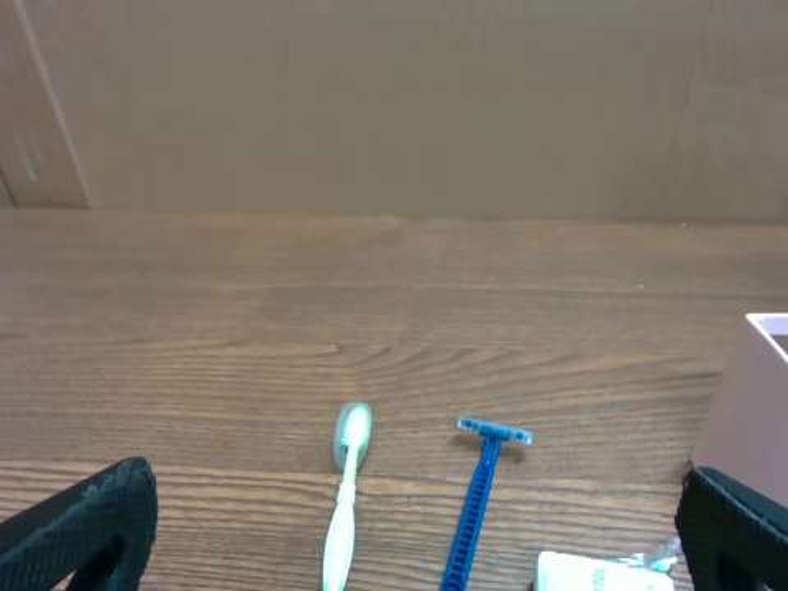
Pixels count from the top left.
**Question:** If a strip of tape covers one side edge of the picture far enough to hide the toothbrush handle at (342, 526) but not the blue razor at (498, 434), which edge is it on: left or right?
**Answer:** Left

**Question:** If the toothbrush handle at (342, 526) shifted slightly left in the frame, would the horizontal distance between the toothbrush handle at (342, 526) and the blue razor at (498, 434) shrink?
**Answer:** No

